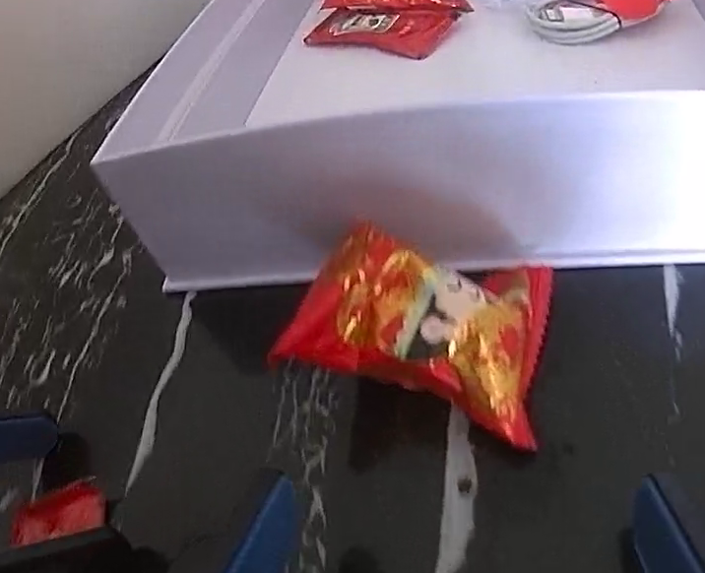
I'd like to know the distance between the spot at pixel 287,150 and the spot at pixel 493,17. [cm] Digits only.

17.5

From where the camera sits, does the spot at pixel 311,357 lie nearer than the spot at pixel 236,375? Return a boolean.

true

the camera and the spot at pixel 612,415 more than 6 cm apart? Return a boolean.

true

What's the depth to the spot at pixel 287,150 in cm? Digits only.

15.6

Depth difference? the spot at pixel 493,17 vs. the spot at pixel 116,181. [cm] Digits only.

9.9

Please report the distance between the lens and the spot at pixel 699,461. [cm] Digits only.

12.4

